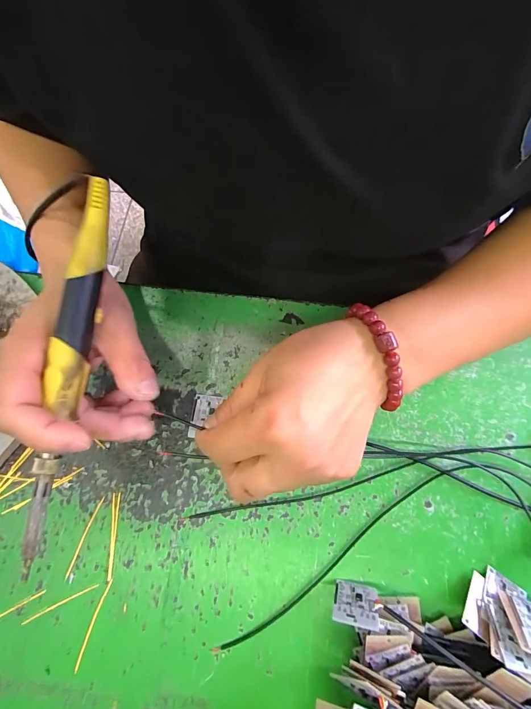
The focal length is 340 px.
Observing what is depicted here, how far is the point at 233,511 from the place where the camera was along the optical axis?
235 millimetres

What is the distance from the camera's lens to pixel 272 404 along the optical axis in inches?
6.49

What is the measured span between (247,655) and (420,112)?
11.71 inches

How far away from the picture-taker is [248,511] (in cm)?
23.4

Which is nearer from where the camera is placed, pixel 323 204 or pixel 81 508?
pixel 323 204

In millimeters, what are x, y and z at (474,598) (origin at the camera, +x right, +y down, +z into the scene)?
(125, 146, 205)

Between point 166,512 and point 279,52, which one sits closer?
point 279,52

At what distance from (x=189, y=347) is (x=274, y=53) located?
193 millimetres

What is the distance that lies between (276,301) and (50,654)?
28.4 centimetres

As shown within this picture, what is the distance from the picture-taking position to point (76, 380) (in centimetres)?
17.9

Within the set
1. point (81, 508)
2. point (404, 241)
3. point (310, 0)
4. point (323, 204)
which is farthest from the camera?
point (81, 508)

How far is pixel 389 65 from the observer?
4.82 inches

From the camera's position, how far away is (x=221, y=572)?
22.4 centimetres

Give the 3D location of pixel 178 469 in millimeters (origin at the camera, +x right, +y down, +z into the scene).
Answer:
(-63, 83, 246)

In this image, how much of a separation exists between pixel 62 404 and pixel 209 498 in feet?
0.386

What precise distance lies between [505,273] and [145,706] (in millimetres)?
330

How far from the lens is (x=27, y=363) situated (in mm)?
172

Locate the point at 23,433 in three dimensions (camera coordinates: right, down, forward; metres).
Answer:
(-0.112, 0.036, 0.158)

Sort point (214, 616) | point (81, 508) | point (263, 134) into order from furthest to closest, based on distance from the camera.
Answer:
1. point (81, 508)
2. point (214, 616)
3. point (263, 134)

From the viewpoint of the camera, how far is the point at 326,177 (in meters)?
0.156

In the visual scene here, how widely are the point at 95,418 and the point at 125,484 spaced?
7.1 cm

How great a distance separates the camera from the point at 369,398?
7.34 inches

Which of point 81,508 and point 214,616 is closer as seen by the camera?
point 214,616
